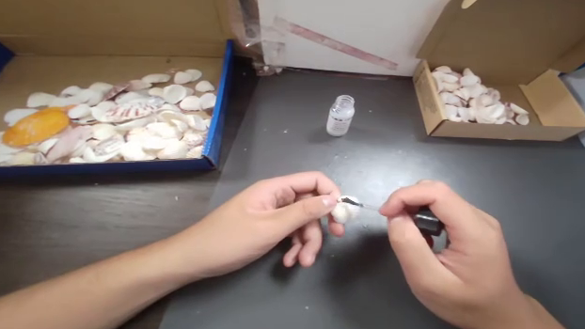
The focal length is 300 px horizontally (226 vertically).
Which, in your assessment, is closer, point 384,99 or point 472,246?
point 472,246

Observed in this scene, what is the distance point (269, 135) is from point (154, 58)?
0.207 meters

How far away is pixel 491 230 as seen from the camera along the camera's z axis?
16.3 centimetres

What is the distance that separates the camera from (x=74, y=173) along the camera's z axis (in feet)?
1.025

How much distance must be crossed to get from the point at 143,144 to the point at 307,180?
6.09 inches

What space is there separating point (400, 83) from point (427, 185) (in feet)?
0.833

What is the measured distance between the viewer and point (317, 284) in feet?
0.841

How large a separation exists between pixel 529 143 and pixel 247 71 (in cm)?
36.3

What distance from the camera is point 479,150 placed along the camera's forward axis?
30.9 centimetres

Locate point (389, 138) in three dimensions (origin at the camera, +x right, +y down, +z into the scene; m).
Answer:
(0.110, -0.037, 0.321)

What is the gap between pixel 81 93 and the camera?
34.1 centimetres

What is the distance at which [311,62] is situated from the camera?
1.137 feet

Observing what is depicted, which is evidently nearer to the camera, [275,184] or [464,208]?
[464,208]

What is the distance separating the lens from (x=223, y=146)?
12.56 inches

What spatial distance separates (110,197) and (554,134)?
474 mm

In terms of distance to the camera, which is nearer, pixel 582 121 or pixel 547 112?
pixel 582 121

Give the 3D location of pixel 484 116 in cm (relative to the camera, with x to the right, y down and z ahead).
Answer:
(21.9, -6.9, 30.4)

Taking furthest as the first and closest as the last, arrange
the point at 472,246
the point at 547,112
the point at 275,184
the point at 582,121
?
the point at 547,112, the point at 582,121, the point at 275,184, the point at 472,246

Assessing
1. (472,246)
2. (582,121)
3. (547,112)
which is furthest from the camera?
(547,112)

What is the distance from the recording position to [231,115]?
340 mm

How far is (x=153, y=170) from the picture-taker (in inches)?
12.24

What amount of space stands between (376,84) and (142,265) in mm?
326

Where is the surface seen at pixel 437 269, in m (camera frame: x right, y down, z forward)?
(0.080, 0.075, 0.167)
